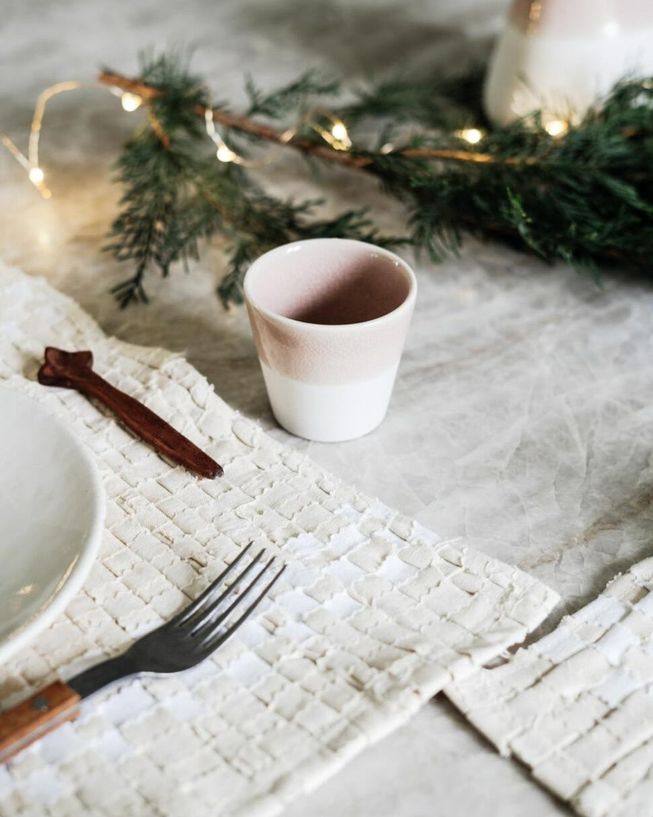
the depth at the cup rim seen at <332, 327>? 540 mm.
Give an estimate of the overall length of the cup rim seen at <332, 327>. 76 mm.
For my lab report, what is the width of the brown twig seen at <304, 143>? 8 mm.
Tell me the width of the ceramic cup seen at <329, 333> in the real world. 70 mm.
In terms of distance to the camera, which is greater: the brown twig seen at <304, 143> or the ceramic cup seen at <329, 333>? The brown twig.
